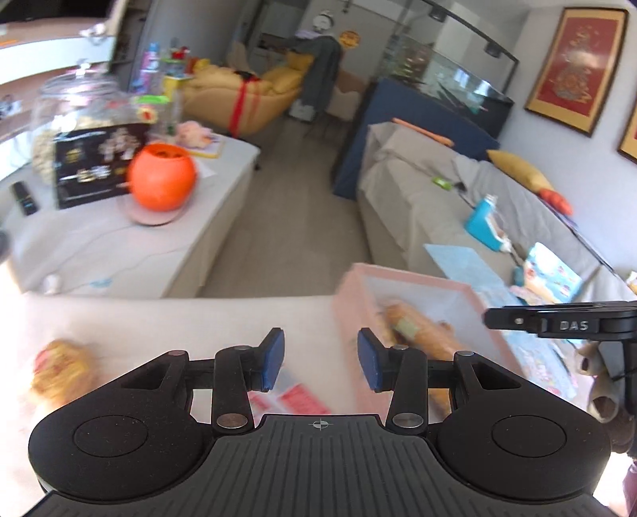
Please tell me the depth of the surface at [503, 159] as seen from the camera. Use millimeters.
1380 mm.
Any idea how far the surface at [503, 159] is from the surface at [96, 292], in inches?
72.0 in.
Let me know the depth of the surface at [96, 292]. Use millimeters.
357 mm.
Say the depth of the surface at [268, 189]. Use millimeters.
1738 mm.
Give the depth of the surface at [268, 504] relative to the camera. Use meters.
0.037 m.
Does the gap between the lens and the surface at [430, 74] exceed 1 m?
Yes.
